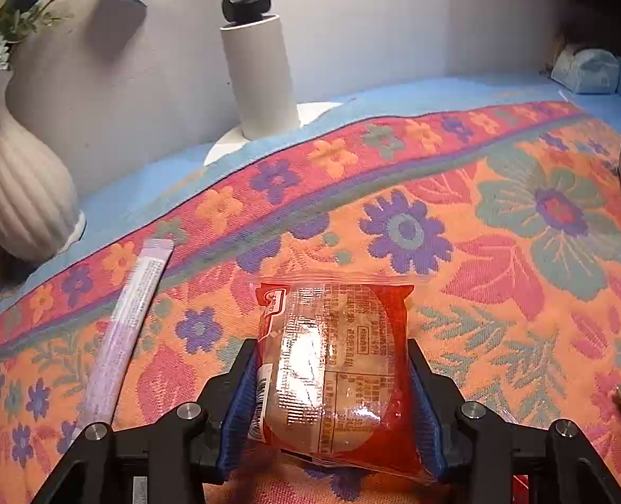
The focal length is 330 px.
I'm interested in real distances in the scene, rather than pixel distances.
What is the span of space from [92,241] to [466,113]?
0.321 m

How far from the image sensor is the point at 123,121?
26.3 centimetres

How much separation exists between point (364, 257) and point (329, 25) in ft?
0.861

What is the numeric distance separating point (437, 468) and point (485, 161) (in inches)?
8.42

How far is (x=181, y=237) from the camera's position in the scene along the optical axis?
19.0cm

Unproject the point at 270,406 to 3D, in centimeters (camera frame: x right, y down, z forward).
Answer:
(-1.2, 4.5, 8.7)

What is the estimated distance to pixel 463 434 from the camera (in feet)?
0.216

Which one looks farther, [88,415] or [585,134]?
[585,134]

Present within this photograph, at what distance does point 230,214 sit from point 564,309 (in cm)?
19.6

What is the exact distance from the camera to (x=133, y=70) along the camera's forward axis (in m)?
0.235

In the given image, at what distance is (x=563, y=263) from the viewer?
14.8cm

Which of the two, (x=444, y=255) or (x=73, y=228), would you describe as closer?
(x=444, y=255)

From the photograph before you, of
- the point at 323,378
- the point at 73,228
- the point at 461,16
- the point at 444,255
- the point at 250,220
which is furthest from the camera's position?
the point at 461,16

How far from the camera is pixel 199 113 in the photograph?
11.57 inches

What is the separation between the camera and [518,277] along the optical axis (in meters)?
0.149

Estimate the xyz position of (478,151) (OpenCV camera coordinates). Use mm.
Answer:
(126, -77, 215)

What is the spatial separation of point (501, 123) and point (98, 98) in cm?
37.2

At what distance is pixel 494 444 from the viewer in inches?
2.25

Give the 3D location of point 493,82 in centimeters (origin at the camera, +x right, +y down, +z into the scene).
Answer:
(24.8, -23.8, 35.4)

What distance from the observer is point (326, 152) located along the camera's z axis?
0.653ft

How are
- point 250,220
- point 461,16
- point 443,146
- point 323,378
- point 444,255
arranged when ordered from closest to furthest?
point 323,378 → point 444,255 → point 250,220 → point 443,146 → point 461,16

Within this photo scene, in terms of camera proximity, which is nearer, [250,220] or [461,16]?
[250,220]

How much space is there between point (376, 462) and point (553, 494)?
2.18 inches
